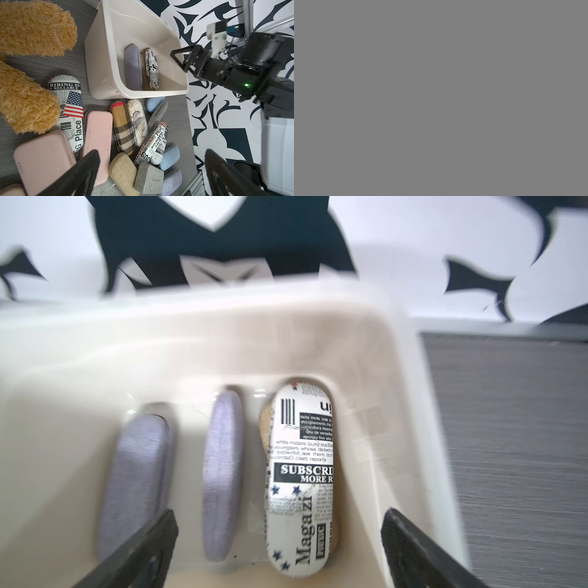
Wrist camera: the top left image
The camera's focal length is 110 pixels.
With 40mm more along my pointing direction, would I still be short of the tan plush toy at (x=24, y=25)?
[A] No
[B] Yes
[B]

Shift the hand to face the tan plush toy at (x=24, y=25): how much over and up or down?
[A] right by 167mm, down by 99mm
[B] left by 167mm, down by 99mm
[C] left by 167mm, up by 99mm
[D] right by 167mm, up by 99mm
[C]

